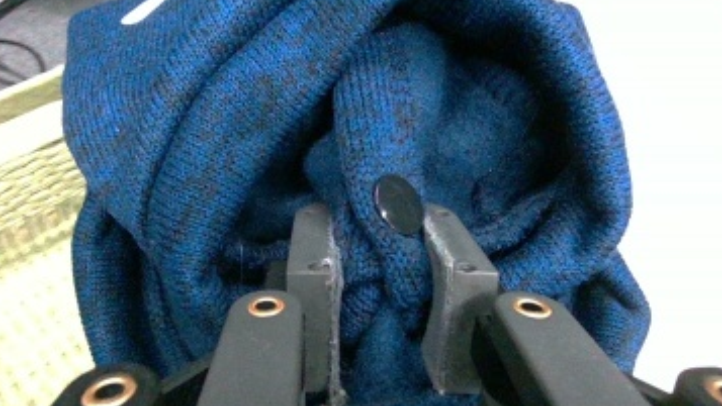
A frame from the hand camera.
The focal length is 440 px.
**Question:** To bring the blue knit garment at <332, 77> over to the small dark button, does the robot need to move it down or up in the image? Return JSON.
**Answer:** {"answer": "down"}

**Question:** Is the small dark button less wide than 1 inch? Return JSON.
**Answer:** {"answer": true}

